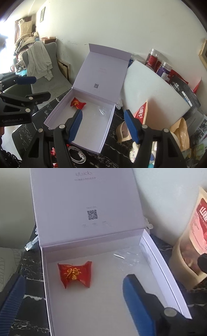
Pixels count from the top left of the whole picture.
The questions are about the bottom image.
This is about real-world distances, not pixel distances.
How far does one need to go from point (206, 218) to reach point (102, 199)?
0.687 ft

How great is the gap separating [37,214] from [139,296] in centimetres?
28.9

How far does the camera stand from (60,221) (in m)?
0.34

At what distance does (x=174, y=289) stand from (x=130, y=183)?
0.23 meters

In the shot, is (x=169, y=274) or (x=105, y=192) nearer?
(x=169, y=274)

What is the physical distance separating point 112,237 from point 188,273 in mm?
177

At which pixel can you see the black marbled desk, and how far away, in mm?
(27, 334), 280 mm

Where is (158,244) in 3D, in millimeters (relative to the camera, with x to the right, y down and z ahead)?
(136, -15, 433)

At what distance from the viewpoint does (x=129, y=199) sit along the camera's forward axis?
0.37 meters

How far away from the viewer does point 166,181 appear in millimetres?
339

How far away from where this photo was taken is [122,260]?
392mm

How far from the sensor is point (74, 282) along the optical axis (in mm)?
351

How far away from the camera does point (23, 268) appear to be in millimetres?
362

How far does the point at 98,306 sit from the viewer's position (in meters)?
0.33

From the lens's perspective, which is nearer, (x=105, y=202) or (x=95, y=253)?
(x=105, y=202)

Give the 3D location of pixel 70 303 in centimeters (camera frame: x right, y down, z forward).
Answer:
(-6.0, 9.7, 32.5)

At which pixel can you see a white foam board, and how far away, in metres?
(182,185), 0.324 metres

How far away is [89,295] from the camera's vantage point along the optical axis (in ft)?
1.11

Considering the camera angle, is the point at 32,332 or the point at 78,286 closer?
the point at 32,332
